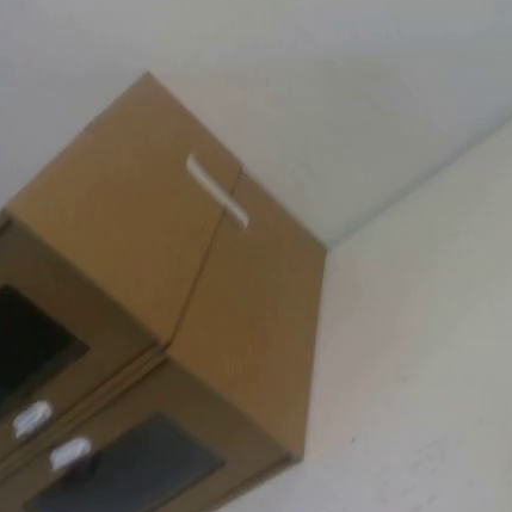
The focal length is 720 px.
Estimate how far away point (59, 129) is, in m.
0.792
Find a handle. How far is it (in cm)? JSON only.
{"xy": [210, 186], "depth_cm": 70.8}
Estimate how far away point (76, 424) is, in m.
0.550
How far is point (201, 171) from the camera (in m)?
0.711
